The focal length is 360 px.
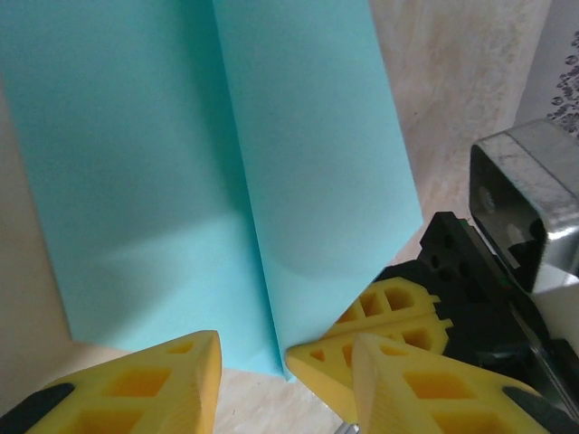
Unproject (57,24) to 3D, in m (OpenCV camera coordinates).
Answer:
(-0.042, -0.036, 0.066)

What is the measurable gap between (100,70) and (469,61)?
287 millimetres

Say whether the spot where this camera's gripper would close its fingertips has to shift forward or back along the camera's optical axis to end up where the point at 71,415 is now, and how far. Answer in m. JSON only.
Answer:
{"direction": "back", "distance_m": 0.038}

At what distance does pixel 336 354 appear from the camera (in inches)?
5.50

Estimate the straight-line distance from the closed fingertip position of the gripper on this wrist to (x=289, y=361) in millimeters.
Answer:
59

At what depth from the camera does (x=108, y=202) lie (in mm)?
83

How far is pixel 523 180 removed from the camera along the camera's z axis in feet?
0.32

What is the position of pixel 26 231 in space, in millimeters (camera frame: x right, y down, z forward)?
(-52, 2, 72)

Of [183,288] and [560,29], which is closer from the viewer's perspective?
[183,288]

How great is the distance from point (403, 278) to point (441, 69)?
0.15 metres

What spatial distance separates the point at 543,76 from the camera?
55.9 cm

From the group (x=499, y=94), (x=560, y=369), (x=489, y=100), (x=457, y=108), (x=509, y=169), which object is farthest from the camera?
(x=499, y=94)

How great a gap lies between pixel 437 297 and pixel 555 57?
1.995 ft

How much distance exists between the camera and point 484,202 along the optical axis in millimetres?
120

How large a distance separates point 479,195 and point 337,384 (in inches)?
3.36

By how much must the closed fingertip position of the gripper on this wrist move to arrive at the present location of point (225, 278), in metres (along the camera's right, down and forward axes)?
(-0.021, -0.014, 0.031)

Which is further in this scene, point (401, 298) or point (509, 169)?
point (401, 298)

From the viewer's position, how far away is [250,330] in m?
0.15

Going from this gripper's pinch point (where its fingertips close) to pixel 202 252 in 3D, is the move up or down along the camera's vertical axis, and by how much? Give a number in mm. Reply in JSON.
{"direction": "up", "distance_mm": 24}

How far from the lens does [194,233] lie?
10.7cm

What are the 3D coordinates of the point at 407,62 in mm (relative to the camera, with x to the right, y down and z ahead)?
(66, -84, 188)

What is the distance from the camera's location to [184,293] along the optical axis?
0.11 m

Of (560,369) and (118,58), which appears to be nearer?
(118,58)

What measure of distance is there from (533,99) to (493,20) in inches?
14.32

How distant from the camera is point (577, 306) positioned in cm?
10.8

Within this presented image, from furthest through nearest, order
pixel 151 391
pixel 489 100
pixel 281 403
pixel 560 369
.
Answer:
pixel 489 100 > pixel 281 403 > pixel 560 369 > pixel 151 391
